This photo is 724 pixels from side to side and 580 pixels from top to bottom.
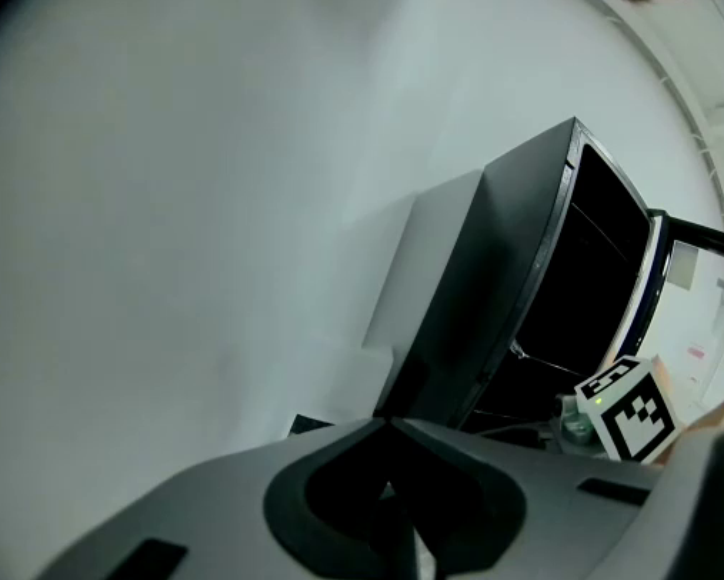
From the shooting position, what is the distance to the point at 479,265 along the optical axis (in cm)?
45.4

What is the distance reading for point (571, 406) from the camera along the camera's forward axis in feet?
0.398

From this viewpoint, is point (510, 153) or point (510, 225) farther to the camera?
point (510, 153)

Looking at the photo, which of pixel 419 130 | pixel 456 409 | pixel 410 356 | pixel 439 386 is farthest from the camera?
pixel 410 356

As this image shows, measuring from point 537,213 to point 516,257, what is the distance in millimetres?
89

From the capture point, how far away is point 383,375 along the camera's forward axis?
62.5cm

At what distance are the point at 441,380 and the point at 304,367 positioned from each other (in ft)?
1.315

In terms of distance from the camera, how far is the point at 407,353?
2.276ft

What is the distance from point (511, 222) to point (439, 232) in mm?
257

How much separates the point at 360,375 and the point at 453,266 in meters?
0.428

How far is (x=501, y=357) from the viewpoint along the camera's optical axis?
30.9cm

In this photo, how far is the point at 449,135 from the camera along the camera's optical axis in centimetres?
56.0

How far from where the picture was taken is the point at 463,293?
0.482m

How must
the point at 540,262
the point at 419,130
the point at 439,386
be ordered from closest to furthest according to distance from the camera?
1. the point at 540,262
2. the point at 439,386
3. the point at 419,130

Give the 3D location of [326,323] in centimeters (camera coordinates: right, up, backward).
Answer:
(-10.1, -9.3, -59.9)

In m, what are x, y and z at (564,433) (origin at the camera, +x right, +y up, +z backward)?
(0.170, -0.118, -0.111)

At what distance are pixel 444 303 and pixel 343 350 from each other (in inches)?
12.57

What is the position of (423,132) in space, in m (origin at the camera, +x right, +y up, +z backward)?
(0.157, 0.439, -0.519)

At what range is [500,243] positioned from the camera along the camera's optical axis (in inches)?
15.60

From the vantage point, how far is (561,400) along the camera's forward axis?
0.428ft

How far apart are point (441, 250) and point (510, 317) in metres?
0.364

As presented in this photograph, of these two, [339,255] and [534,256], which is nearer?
[534,256]
